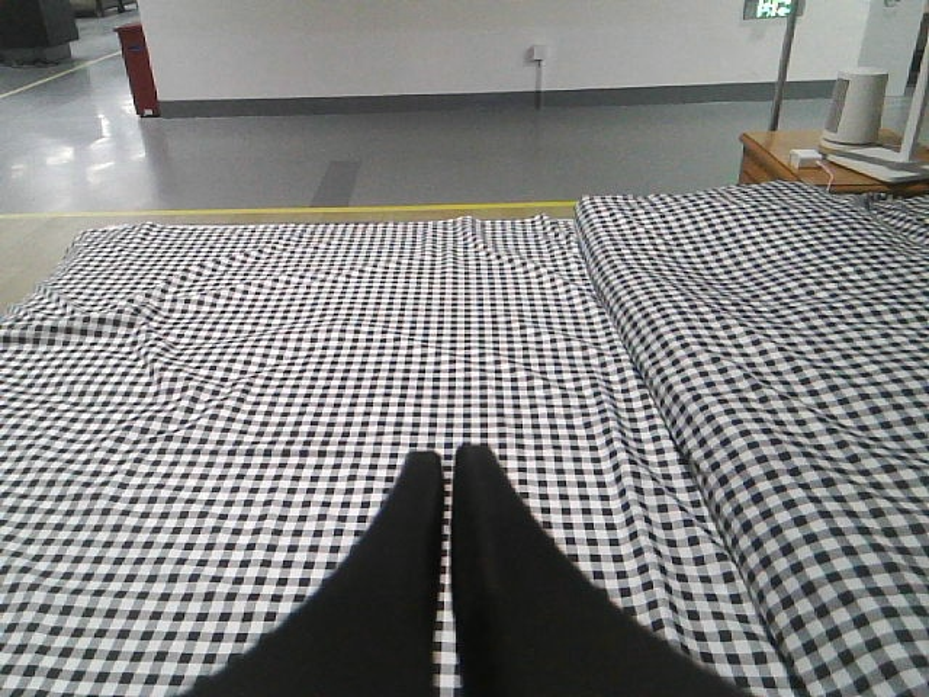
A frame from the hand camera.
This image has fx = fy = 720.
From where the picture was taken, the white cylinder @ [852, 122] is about 180.2 centimeters away.
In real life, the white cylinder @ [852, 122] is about 18.8 centimeters long.
